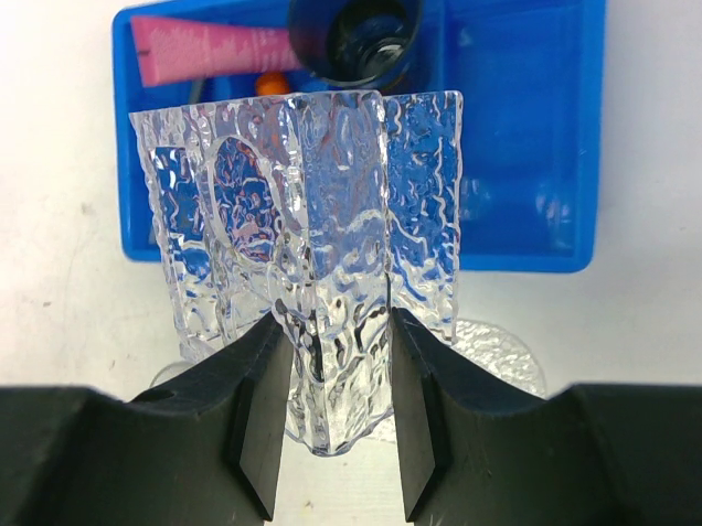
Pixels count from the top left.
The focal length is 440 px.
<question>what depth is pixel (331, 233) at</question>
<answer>Approx. 4.2 inches</answer>
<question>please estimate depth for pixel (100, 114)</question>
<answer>Approx. 17.7 inches</answer>
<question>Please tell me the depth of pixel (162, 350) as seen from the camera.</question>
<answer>Approx. 17.9 inches</answer>
